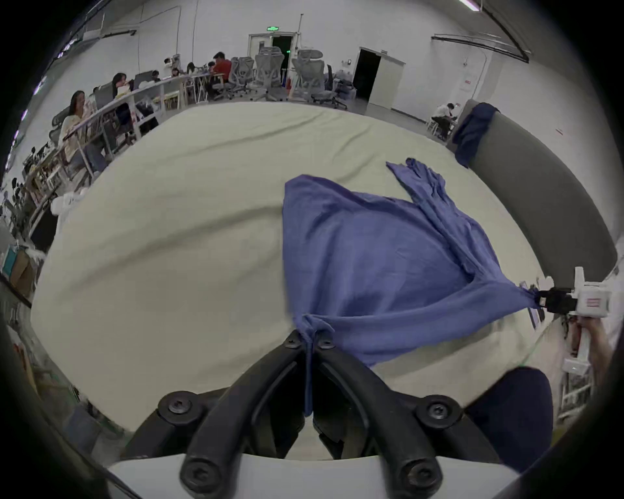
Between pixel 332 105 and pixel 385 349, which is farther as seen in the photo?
pixel 332 105

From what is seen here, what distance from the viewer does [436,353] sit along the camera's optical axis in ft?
0.673

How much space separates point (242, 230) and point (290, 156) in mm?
278

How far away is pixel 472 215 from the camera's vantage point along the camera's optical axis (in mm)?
472

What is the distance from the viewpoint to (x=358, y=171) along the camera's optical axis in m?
0.456

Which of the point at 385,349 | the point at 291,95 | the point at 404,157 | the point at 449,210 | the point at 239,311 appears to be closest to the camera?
the point at 385,349

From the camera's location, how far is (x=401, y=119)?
4625 mm

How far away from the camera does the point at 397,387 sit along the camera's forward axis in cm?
17.6

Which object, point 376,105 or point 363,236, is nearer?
point 363,236

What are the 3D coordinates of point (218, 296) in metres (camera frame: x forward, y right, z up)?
(0.215, -0.121, -0.059)

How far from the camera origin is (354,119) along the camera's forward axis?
85.1 cm

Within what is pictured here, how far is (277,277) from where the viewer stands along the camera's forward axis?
0.246 m

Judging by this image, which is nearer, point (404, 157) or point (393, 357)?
point (393, 357)

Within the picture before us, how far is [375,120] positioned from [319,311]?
130.1 cm

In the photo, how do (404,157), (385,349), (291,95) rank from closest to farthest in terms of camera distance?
(385,349) < (404,157) < (291,95)

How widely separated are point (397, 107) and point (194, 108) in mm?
7537

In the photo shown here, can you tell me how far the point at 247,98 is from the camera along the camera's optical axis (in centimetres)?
309.0

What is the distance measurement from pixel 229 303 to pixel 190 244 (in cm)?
12.2

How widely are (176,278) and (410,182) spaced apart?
1.900 ft

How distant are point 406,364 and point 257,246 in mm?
269

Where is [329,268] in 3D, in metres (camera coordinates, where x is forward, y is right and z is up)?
(0.246, 0.023, -0.024)

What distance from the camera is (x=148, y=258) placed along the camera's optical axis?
221mm

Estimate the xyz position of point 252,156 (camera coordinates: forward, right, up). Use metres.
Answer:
(0.427, -0.155, 0.246)
